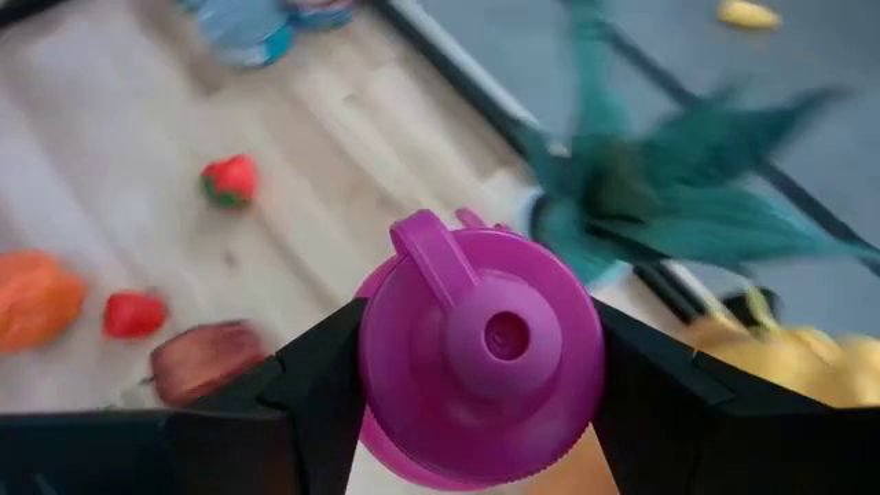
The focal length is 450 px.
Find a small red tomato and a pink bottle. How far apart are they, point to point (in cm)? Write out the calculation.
Small red tomato: at (135, 311), depth: about 35.0 cm
Pink bottle: at (484, 351), depth: about 7.5 cm
Offset across the image: about 24.7 cm
Depth offset = 35.0 - 7.5 = 27.5 cm
Distance = sqrt(offset across the image^2 + depth offset^2) = sqrt(24.7^2 + 27.5^2) = 37.0 cm
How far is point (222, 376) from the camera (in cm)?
31.4
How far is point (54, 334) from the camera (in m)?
0.34
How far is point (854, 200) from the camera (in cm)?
142.6
